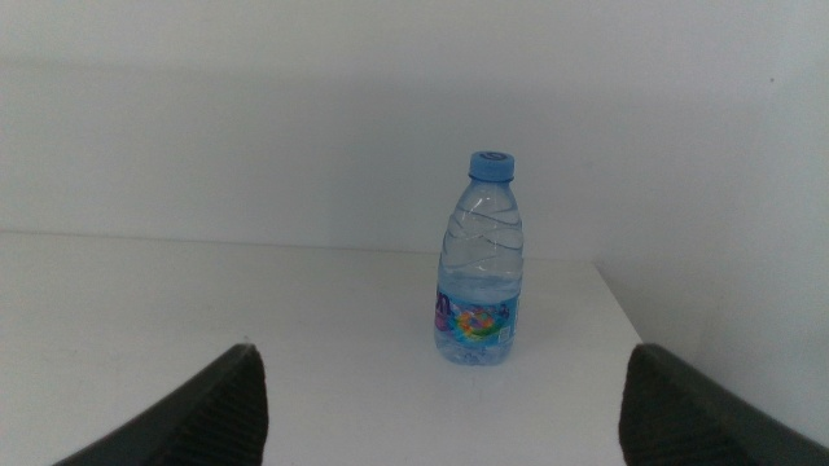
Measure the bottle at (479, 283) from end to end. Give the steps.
Actual size ≈ 16.7 cm
Endpoints: (473, 364), (490, 152)
Size in the image = √((490 - 473)² + (364 - 152)²) = 213 px
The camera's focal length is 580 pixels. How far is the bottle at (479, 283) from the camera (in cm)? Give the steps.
Distance from the camera = focal length × actual size / size in the image = 580 × 16.7 / 213 = 45.5 cm
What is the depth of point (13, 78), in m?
0.579
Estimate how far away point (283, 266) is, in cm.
62.1
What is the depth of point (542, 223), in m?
0.654
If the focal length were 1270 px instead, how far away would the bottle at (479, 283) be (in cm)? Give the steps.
Distance from the camera = focal length × actual size / size in the image = 1270 × 16.7 / 213 = 99.6 cm
